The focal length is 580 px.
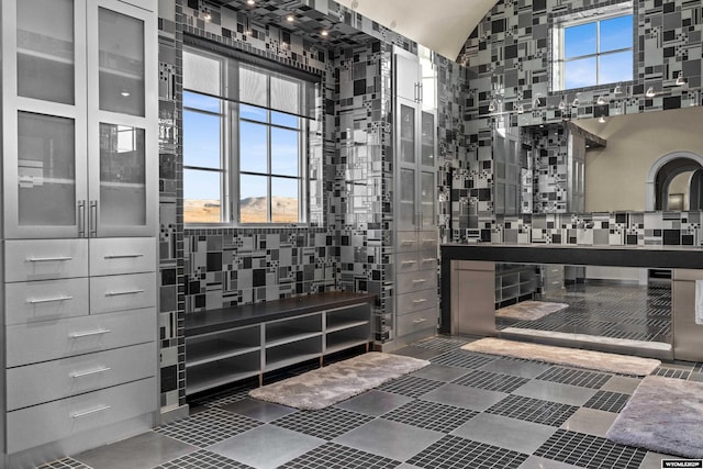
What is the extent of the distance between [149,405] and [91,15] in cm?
213

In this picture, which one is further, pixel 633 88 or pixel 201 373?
pixel 633 88

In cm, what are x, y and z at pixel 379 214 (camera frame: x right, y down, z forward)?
(25, -18, 523)

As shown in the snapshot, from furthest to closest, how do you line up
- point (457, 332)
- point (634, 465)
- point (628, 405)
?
1. point (457, 332)
2. point (628, 405)
3. point (634, 465)

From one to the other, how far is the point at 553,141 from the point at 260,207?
3081mm

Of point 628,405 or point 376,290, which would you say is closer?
point 628,405

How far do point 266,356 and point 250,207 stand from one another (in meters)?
1.24

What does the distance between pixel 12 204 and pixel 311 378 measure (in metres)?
2.38

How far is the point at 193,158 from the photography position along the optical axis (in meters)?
4.40

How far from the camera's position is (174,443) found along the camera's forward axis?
308 cm

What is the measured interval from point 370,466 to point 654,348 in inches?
129

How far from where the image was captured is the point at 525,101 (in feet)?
20.0

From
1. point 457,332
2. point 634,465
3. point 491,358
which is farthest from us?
point 457,332

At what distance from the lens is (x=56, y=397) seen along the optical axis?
2836mm

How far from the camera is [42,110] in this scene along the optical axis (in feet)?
9.13

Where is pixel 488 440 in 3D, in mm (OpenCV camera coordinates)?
(728, 1099, 3076)

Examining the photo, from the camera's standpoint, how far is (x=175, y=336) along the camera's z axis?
11.2 feet

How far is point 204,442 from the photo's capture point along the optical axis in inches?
122

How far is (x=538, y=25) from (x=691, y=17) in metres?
1.39

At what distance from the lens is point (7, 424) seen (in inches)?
104

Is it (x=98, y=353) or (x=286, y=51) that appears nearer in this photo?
(x=98, y=353)

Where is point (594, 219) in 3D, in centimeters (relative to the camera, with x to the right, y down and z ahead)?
(239, -15, 568)

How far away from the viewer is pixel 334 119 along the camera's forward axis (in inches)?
218
